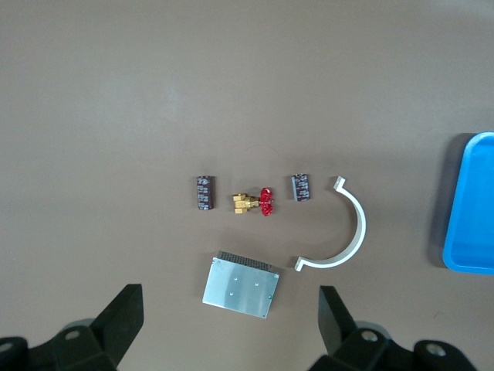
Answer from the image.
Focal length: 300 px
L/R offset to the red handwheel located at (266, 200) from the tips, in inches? right by 1.6 inches
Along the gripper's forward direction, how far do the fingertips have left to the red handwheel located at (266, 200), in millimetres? approx. 380 millimetres
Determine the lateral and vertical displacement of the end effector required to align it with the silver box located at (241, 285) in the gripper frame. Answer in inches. left by 0.3 inches, down by 6.3 inches
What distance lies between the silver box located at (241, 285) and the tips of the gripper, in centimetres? approx. 43.0 centimetres
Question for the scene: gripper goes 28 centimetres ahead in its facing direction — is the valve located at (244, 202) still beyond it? yep
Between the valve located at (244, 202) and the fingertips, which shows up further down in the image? the fingertips
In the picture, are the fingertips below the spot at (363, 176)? yep
